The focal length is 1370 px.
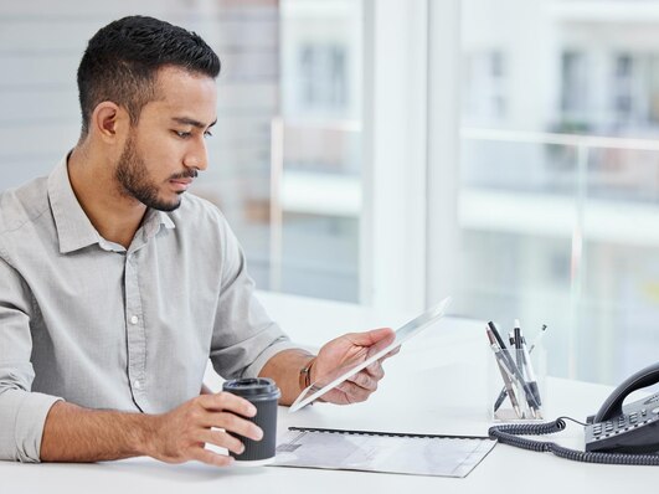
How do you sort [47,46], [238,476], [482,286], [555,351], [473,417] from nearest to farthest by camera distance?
[238,476] < [473,417] < [47,46] < [555,351] < [482,286]

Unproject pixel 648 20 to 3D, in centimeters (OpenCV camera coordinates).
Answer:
(417, -296, 1782)

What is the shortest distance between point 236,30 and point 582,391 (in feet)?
8.24

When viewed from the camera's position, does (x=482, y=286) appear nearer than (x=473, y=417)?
No

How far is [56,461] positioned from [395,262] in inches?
104

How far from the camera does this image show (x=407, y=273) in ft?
14.6

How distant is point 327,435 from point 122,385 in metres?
0.36

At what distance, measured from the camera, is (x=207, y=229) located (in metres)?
2.32

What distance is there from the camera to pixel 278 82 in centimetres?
483

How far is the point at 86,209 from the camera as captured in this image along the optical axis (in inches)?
84.4

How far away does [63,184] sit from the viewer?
83.3 inches

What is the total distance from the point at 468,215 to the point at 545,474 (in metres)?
9.13

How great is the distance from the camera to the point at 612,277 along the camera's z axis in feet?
29.9

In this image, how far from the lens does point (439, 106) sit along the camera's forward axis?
4.29 metres

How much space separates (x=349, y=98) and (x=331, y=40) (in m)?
0.80

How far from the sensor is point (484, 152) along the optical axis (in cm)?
840

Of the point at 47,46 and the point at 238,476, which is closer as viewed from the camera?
the point at 238,476

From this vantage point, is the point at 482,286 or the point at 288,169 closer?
the point at 482,286

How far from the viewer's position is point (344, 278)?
625cm

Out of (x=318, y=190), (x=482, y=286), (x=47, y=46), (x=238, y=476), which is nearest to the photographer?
(x=238, y=476)

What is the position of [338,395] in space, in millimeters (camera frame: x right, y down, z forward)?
(14, 234, 2152)

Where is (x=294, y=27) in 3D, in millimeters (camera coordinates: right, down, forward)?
(-453, -2857, 17820)

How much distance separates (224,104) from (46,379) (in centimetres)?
254
